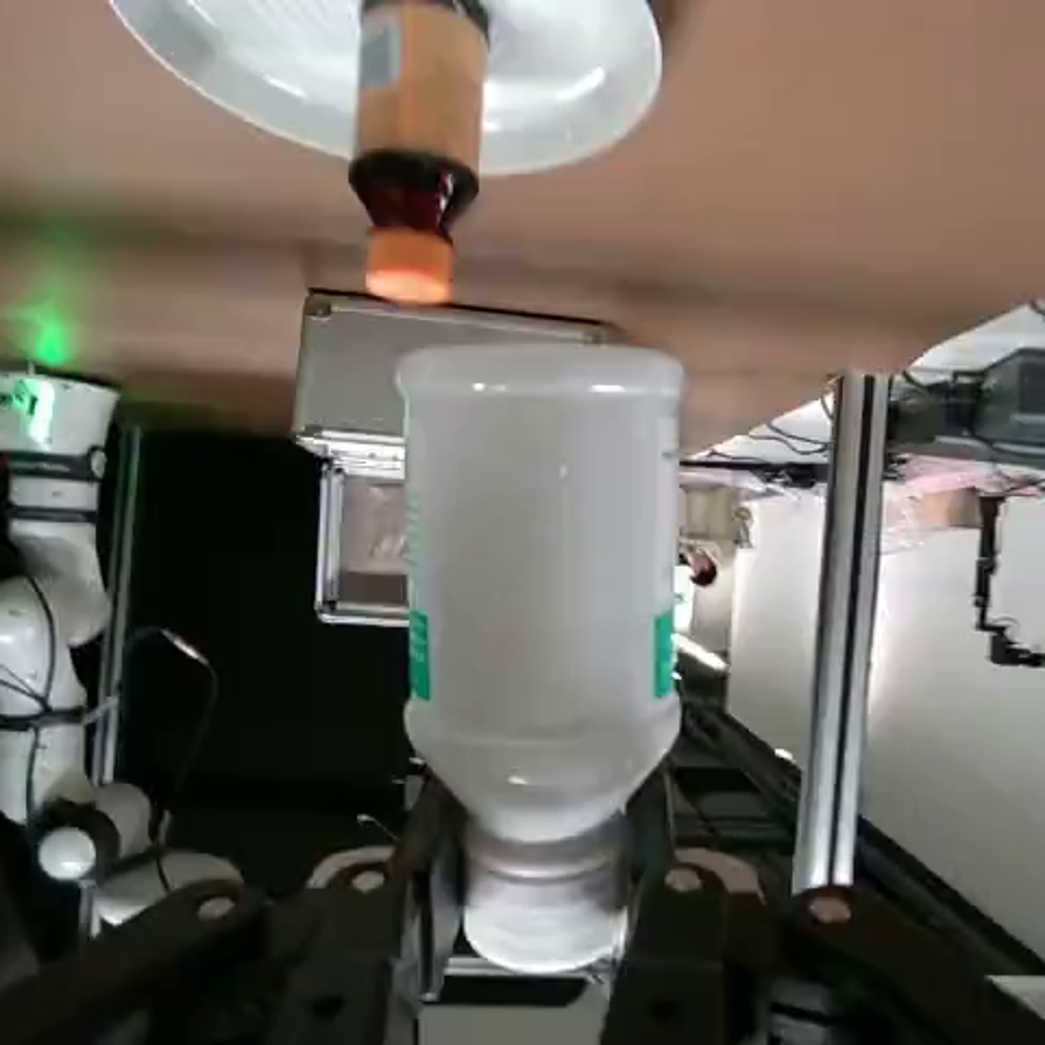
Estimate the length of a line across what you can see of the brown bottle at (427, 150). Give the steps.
Actual span ≈ 3.9 cm
Opposite edges: (357, 146), (476, 154)
Apparent span = √((476 - 357)² + (154 - 146)²) = 119 px
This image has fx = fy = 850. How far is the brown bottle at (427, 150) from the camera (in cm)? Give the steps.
Distance = focal length × actual span / apparent span = 850 × 3.9 / 119 = 27.9 cm
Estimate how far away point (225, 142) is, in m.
0.419
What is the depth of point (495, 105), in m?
0.355
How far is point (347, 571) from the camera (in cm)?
85.7
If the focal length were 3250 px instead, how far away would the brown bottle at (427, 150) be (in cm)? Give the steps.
Distance = focal length × actual span / apparent span = 3250 × 3.9 / 119 = 106.5 cm
